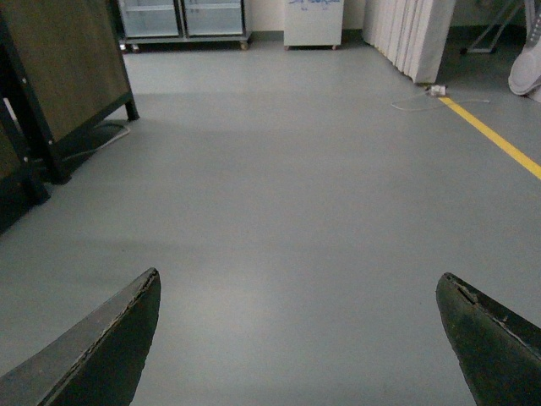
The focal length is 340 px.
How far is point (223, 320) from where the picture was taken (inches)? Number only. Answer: 28.6
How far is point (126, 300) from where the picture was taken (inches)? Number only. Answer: 3.2
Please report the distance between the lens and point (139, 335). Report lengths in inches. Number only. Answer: 3.3
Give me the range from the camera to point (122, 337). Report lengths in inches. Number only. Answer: 3.0
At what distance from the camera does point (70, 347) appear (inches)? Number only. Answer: 2.6
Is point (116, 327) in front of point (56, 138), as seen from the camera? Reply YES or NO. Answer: YES
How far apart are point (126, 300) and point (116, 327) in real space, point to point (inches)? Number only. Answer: 0.3
